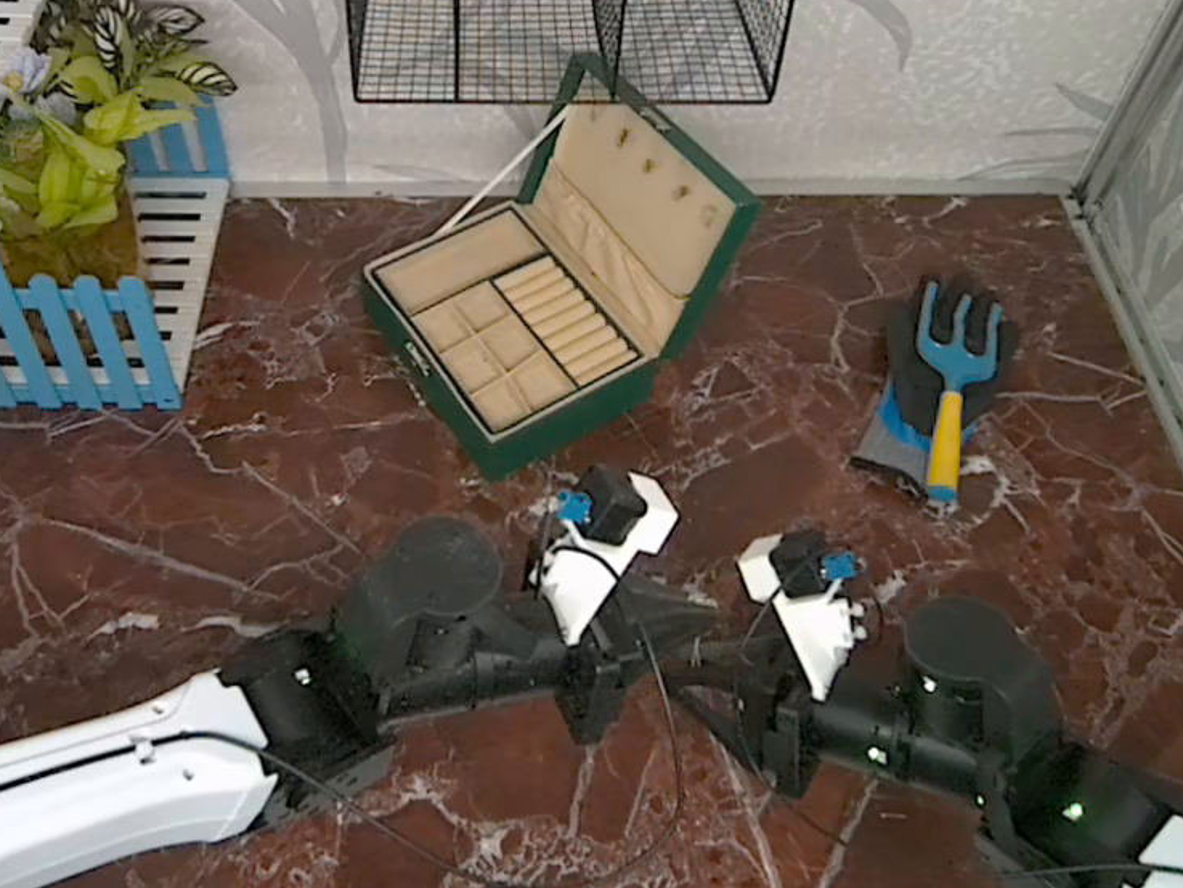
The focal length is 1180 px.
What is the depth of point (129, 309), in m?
0.959
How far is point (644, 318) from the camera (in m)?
1.047
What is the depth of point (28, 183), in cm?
98.8
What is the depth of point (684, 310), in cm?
100.4
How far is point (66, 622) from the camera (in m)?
0.936
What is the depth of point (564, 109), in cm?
109.3
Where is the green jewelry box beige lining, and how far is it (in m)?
(524, 323), 1.052 m
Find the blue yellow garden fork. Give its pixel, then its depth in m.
(957, 360), 1.074 m
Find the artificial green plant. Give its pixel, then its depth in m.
(50, 127), 0.899 m
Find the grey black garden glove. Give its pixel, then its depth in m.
(894, 450), 1.030 m
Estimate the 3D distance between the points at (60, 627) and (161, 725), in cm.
44.3
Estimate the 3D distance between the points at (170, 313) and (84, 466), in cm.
16.6
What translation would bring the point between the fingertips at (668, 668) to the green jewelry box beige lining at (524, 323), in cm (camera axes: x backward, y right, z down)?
-28.3, -8.4, -21.7
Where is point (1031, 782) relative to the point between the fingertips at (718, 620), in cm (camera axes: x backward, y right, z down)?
5.2, 15.8, 7.3
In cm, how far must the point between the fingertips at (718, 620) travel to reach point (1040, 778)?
18.7
